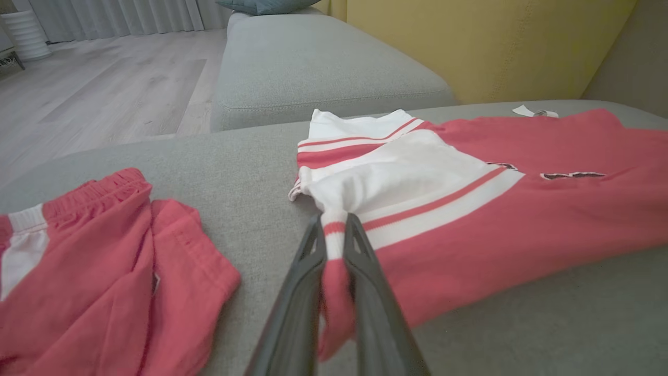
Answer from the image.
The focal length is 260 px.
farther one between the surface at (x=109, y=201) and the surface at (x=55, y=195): the surface at (x=55, y=195)
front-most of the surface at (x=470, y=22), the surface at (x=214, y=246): the surface at (x=214, y=246)
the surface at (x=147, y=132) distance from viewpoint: 1075mm
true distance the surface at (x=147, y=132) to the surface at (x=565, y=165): 1349mm
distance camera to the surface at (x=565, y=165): 242mm
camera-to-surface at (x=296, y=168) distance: 255mm
